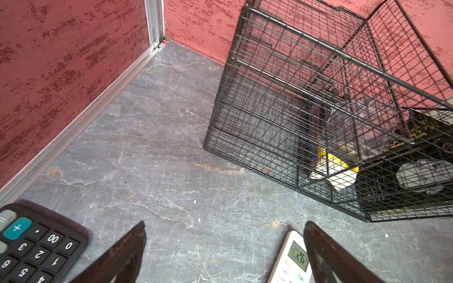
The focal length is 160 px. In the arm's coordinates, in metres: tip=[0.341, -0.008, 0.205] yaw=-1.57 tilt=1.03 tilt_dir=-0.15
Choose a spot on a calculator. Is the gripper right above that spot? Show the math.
Calculator: at (43, 246)
Going straight down, the gripper lands at: (192, 240)
Gap right in the image: about -0.186 m
Gap up in the image: about -0.006 m
Image right, in the arm's axes = (cos(yaw), sin(yaw)) = (cos(-1.57), sin(-1.57)) = (0.001, -1.000)
Image up, in the arm's axes = (-sin(yaw), cos(yaw)) = (1.000, 0.001)
Move = gap right * image right + gap up * image up = -0.186 * (0.001, -1.000) + (-0.006) * (1.000, 0.001) = (-0.006, 0.186) m
New position = tip + move = (0.341, -0.008) + (-0.006, 0.186) = (0.335, 0.178) m
Distance to move = sqrt((-0.006)^2 + 0.186^2) = 0.186 m
Lined up (within 0.02 m)? 0.186 >= 0.02, so no
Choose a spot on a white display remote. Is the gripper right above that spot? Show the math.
White display remote: at (291, 270)
Going straight down, the gripper lands at: (192, 240)
Gap right in the image: about 0.160 m
Gap up in the image: about -0.040 m
Image right, in the arm's axes = (cos(yaw), sin(yaw)) = (cos(-1.57), sin(-1.57)) = (0.001, -1.000)
Image up, in the arm's axes = (-sin(yaw), cos(yaw)) = (1.000, 0.001)
Move = gap right * image right + gap up * image up = 0.160 * (0.001, -1.000) + (-0.040) * (1.000, 0.001) = (-0.040, -0.160) m
New position = tip + move = (0.341, -0.008) + (-0.040, -0.160) = (0.301, -0.168) m
Distance to move = sqrt((-0.040)^2 + (-0.160)^2) = 0.165 m
Lined up (within 0.02 m)? 0.165 >= 0.02, so no
